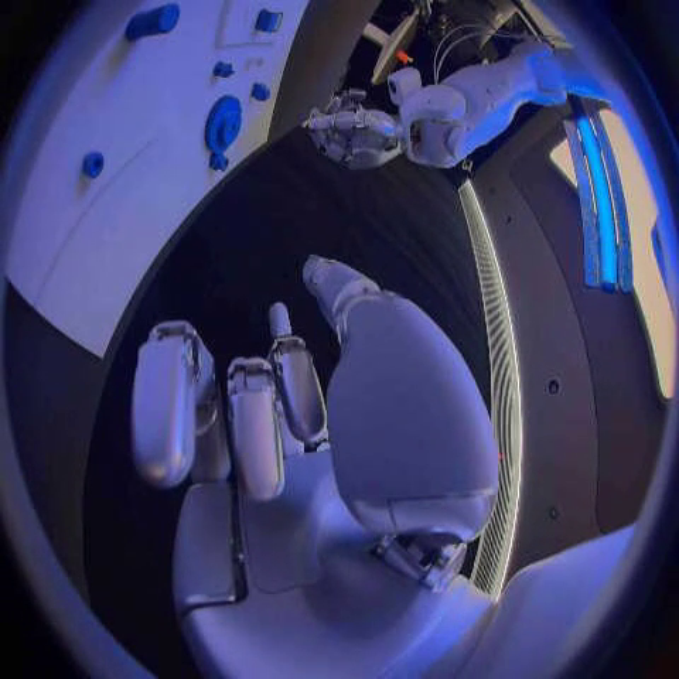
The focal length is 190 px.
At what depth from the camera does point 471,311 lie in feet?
4.081

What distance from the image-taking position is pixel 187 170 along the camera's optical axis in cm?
14.5

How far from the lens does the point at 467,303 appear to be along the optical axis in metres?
1.234

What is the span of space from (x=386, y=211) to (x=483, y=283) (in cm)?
118.0

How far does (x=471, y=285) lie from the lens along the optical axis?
4.461 feet

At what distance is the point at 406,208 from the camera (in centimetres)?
114.3

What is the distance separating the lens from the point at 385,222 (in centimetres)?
97.6

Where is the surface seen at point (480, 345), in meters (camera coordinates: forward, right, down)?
(1.201, 1.108, 0.039)

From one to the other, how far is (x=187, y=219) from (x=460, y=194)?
3.075 m

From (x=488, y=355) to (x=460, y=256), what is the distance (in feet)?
2.342

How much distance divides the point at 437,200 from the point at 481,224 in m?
0.692

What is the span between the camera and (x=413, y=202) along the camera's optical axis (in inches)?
48.13

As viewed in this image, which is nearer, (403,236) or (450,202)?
(403,236)

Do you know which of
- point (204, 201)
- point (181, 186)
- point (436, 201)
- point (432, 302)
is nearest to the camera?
point (181, 186)

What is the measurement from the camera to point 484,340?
1.267m

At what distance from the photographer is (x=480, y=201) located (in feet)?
5.655

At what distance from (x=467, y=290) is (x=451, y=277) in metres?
0.234

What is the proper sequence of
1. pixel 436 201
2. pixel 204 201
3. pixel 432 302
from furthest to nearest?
pixel 436 201
pixel 432 302
pixel 204 201

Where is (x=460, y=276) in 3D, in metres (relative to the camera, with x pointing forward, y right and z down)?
(1.282, 0.994, -0.399)

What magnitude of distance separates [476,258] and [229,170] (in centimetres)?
216.3

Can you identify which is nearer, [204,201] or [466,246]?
[204,201]

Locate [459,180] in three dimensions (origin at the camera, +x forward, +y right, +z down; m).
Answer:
(2.055, 1.816, -1.864)

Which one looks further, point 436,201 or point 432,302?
point 436,201
